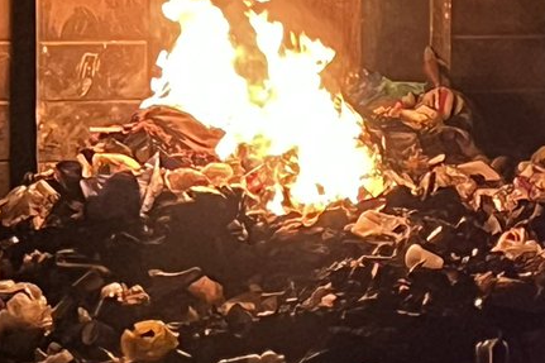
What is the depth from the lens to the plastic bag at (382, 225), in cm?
1240.6
